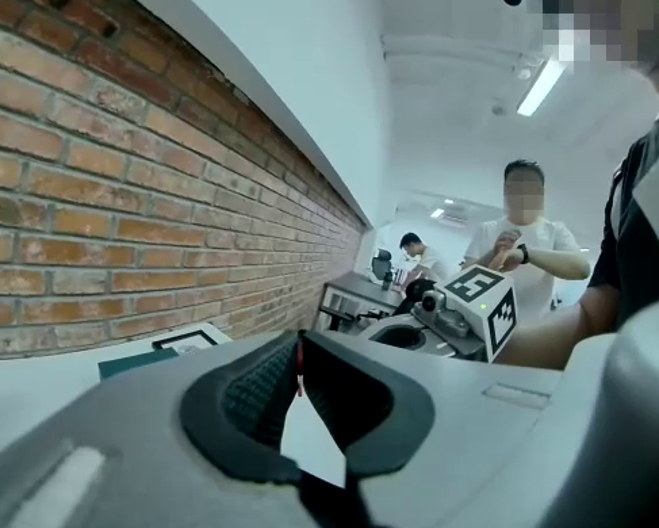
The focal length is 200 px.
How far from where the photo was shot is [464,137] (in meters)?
2.368

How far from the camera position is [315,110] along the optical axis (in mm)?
569

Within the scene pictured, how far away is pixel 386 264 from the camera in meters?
3.209

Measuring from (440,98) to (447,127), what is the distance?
593 mm

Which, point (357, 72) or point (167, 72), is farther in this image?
point (357, 72)

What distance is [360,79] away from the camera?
0.881m

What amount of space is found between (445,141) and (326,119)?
2.745m

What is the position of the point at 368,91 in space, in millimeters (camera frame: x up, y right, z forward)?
(1129, 307, 1081)

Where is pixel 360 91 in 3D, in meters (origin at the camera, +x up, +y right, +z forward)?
(0.972, 0.216, 0.930)

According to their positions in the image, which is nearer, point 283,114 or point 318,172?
point 283,114

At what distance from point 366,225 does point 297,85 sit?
2.474 meters

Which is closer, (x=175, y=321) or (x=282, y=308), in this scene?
(x=175, y=321)

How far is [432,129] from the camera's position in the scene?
2.489 meters

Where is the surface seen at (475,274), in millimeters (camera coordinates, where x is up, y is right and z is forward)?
(-16, 173, 224)

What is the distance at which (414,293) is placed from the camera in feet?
4.389

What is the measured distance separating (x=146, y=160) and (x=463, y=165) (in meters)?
3.362

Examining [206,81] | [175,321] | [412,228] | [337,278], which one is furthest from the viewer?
[412,228]

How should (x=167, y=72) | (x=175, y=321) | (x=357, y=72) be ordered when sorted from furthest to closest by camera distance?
1. (x=357, y=72)
2. (x=175, y=321)
3. (x=167, y=72)

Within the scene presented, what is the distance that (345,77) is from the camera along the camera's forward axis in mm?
704

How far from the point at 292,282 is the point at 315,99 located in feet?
2.961

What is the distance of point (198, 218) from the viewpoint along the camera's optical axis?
0.453m

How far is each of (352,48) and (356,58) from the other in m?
0.089

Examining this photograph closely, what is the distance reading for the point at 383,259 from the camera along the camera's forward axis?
326.8 cm
